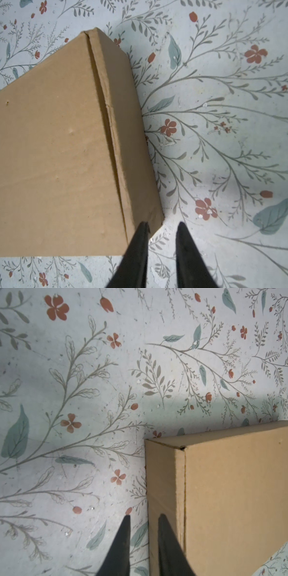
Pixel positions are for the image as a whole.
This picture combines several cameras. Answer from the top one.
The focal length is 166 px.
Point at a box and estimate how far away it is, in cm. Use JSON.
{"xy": [36, 158], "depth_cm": 15.4}
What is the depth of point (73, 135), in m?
0.137
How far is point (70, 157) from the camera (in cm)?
13.8
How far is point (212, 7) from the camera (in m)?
0.144
